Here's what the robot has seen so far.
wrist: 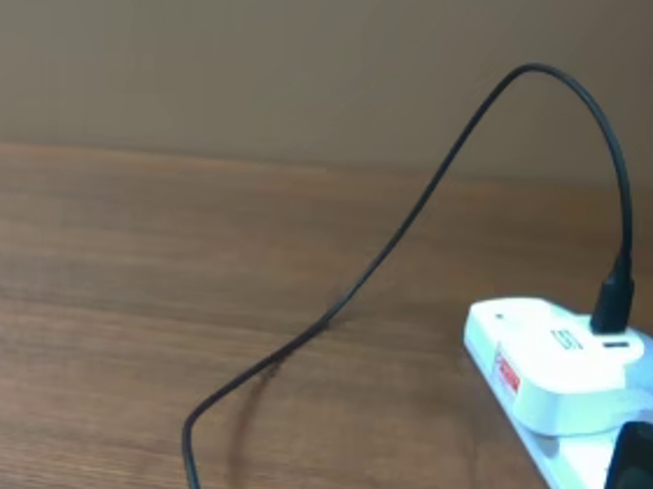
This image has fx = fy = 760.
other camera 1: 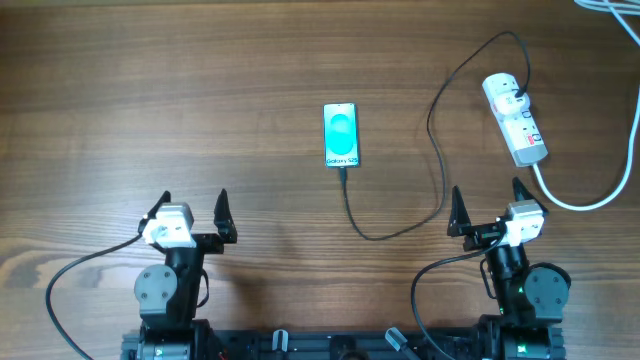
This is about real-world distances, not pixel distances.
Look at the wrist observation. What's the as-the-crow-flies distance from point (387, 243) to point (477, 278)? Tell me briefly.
Looks like 0.065 meters.

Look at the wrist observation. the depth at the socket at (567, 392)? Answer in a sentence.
That's 0.327 meters.

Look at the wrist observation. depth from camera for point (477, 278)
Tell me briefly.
Roughly 0.496 meters.

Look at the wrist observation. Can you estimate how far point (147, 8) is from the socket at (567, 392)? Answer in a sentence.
The distance is about 0.418 meters.

